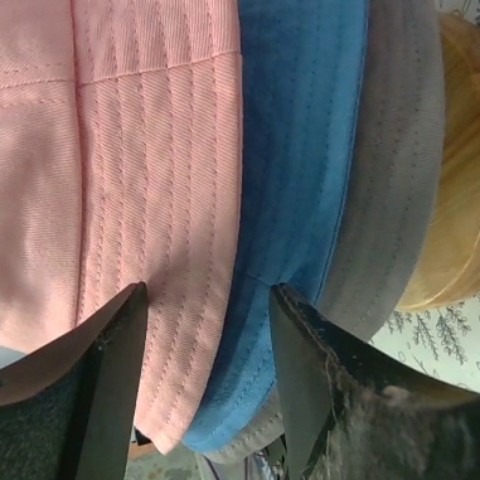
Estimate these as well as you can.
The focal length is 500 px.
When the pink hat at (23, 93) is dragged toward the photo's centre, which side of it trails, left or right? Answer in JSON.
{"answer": "left"}

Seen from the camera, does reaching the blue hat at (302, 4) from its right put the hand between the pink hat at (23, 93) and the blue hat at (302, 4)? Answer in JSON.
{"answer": "no"}

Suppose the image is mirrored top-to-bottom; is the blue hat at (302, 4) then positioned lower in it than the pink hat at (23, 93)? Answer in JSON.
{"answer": "yes"}

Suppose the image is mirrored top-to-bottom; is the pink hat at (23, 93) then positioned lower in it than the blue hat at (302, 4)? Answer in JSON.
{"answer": "no"}

